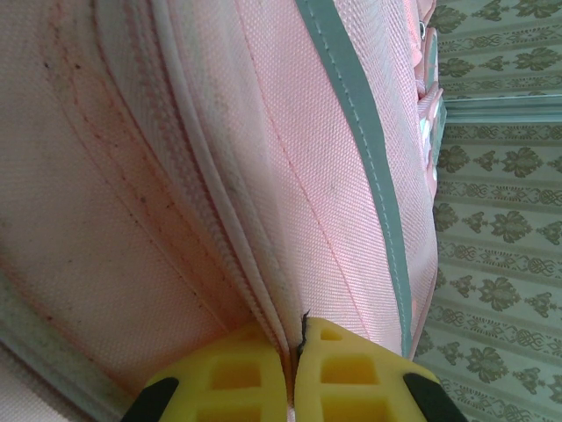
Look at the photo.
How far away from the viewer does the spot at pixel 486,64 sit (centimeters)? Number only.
64.4
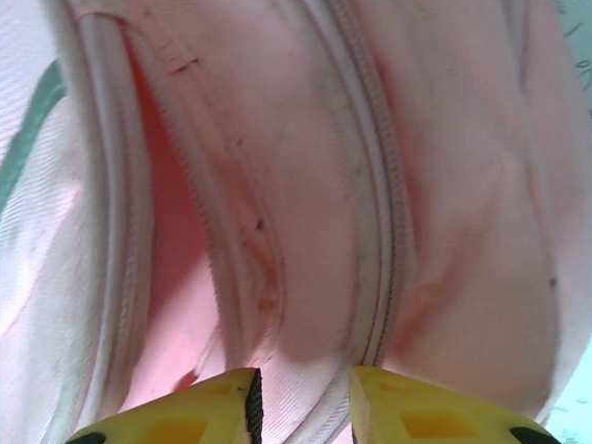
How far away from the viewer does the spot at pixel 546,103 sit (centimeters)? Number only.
17.2
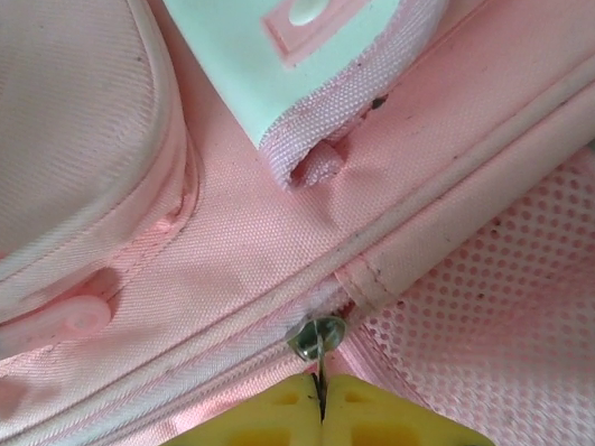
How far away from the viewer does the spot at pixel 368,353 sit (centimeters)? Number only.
10.8
